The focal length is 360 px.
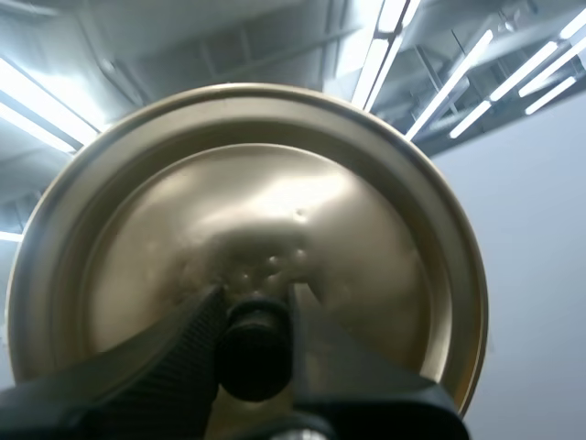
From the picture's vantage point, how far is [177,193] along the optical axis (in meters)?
0.14

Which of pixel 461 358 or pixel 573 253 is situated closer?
pixel 461 358

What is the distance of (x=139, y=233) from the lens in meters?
0.14

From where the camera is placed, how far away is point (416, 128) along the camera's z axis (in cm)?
509.5

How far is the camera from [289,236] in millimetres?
141

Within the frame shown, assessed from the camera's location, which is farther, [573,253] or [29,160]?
[29,160]

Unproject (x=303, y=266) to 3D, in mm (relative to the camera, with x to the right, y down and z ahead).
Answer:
(2, 19, 142)

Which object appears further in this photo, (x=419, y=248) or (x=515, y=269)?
(x=515, y=269)

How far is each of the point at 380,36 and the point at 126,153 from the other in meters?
2.35

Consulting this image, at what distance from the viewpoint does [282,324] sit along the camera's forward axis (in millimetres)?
121

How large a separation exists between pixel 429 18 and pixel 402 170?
281.8 cm

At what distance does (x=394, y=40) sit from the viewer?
222.4cm

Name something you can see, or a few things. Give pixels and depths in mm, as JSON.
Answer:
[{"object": "lid", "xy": [246, 182], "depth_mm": 142}]

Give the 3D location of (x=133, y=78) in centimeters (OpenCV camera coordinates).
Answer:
(-89.4, -75.7, 189.8)

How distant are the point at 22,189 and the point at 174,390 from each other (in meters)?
3.24

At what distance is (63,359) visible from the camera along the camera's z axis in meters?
0.13

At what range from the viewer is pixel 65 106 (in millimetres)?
1602

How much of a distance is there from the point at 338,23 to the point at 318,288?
93.04 inches
